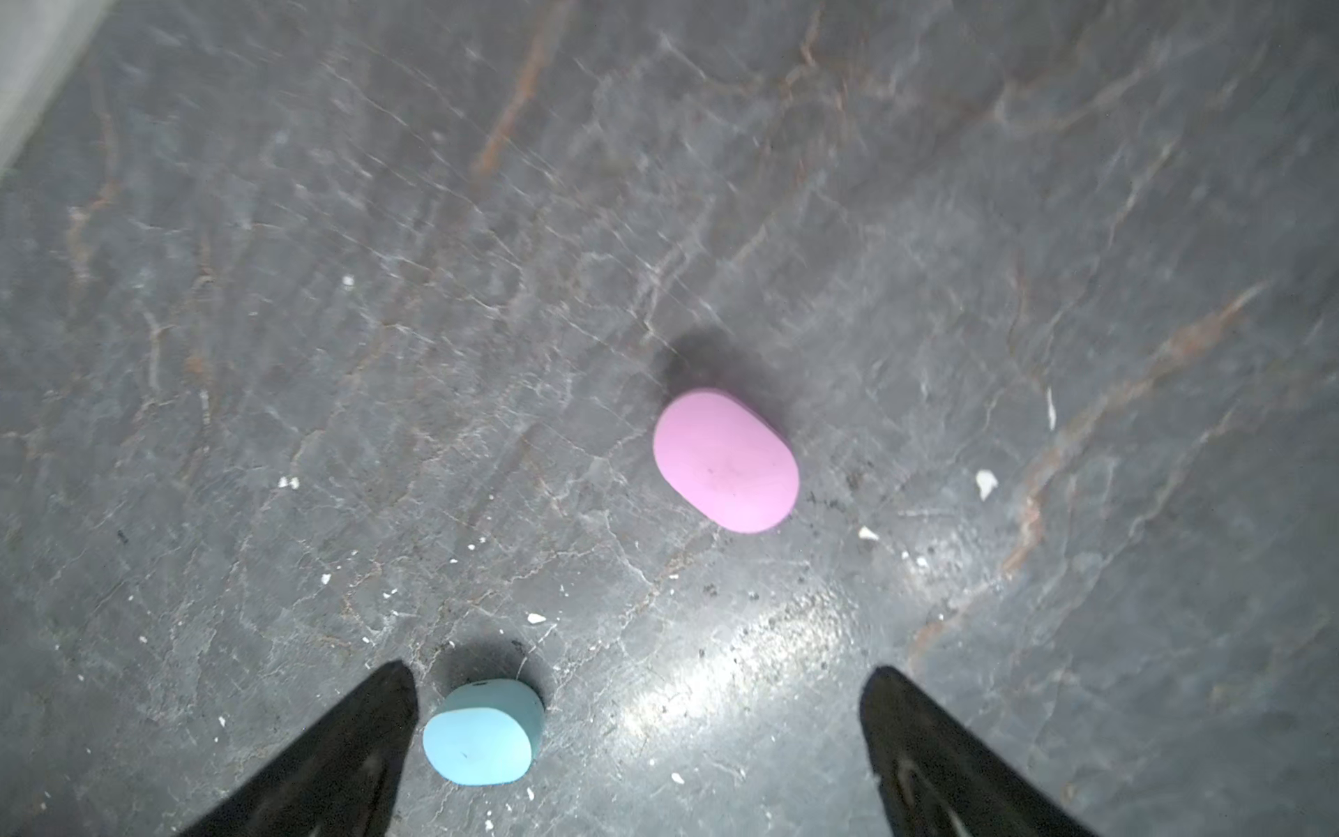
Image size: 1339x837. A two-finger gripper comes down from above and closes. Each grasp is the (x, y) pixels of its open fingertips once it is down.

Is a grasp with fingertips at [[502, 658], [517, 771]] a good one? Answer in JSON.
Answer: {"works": true}

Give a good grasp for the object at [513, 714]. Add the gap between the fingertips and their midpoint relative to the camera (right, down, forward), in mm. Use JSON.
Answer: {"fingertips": [[438, 661], [552, 768]], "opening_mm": 80, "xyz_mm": [-76, 145, 246]}

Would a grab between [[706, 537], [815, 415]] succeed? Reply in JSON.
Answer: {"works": true}

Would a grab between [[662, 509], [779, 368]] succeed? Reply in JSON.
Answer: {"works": true}

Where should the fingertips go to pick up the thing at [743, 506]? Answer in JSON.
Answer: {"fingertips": [[678, 505], [779, 389]]}

